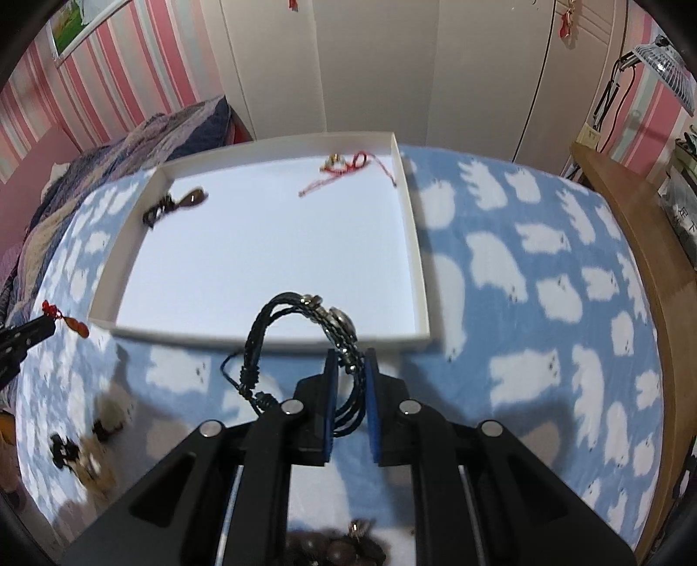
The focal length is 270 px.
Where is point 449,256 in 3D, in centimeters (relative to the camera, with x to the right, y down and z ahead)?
(9.2, -2.7, 23.3)

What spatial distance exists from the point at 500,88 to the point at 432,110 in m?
0.29

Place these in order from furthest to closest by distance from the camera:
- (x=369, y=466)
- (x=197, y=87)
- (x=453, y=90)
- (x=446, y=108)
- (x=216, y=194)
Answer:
(x=197, y=87) → (x=446, y=108) → (x=453, y=90) → (x=216, y=194) → (x=369, y=466)

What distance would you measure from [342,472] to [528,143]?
49.32 inches

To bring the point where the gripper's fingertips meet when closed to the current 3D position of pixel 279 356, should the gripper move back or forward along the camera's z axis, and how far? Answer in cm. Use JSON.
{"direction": "forward", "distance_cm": 7.0}

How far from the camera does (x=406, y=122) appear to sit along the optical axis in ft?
2.91

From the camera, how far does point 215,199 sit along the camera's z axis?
0.932ft

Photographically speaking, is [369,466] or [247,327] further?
[247,327]

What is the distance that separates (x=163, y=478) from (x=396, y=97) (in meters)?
1.08

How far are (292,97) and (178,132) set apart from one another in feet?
1.74

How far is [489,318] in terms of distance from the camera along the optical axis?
203mm

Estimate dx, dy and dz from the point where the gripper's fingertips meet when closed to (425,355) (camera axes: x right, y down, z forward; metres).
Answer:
(0.057, 0.017, 0.066)

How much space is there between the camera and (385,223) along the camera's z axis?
253mm

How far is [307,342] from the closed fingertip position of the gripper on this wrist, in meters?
0.05

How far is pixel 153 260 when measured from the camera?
24.9 cm

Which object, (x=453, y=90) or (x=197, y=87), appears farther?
(x=197, y=87)

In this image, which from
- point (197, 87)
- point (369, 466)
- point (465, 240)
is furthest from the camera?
point (197, 87)

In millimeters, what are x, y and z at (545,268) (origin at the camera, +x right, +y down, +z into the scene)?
(198, -18, 219)

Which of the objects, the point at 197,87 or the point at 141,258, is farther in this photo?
the point at 197,87

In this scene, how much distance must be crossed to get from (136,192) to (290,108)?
0.78 metres

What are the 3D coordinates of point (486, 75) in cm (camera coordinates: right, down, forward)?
(48.6, -74.6, 63.4)

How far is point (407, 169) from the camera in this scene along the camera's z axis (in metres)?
0.29

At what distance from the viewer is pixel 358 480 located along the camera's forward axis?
0.502 feet

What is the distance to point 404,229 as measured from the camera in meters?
0.25

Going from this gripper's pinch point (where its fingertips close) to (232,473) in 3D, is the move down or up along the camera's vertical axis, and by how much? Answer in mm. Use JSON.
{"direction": "down", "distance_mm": 17}

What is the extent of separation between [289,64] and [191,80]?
104.8 cm

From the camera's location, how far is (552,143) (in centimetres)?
78.4
